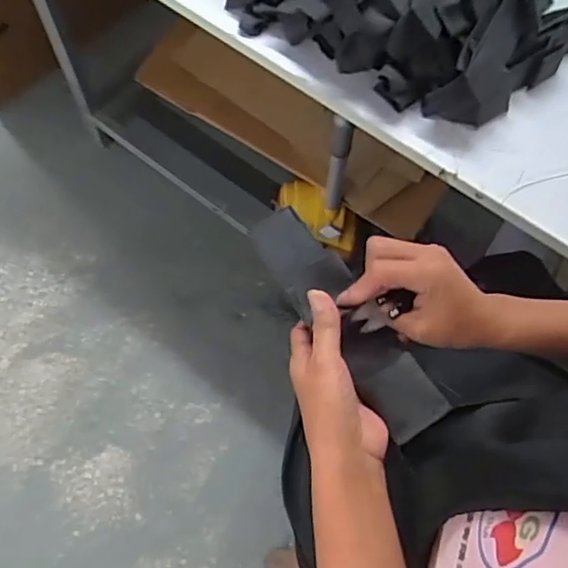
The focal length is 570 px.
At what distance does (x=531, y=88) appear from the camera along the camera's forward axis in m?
0.683

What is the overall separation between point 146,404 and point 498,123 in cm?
95.4

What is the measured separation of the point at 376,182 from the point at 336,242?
19.5cm

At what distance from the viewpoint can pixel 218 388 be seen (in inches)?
51.60

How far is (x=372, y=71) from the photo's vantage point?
67.8 centimetres

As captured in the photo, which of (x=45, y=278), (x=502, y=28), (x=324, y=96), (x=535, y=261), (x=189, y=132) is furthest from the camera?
(x=189, y=132)

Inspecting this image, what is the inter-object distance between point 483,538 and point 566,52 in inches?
24.99

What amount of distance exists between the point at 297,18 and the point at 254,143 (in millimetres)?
680

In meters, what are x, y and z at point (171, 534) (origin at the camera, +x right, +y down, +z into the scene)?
(-0.234, 0.524, 1.188)

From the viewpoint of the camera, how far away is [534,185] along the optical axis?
65.2 centimetres

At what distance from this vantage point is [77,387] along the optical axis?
1.299 metres

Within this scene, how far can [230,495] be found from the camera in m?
1.211

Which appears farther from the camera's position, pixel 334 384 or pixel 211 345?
pixel 211 345

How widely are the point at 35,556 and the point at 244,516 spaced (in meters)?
0.431

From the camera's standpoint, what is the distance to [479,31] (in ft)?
2.059

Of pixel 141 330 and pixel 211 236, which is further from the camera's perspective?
pixel 211 236

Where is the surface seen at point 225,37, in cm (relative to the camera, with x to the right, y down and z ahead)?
(-7.5, -31.6, 73.1)

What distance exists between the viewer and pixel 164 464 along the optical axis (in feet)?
4.063

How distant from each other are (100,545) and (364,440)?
1011 millimetres

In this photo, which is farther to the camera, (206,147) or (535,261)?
(206,147)

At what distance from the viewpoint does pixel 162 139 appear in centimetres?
155.5

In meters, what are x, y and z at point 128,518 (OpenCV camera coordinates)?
(-0.328, 0.492, 1.196)

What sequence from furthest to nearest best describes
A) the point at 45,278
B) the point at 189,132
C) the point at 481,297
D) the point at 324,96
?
the point at 189,132, the point at 45,278, the point at 324,96, the point at 481,297
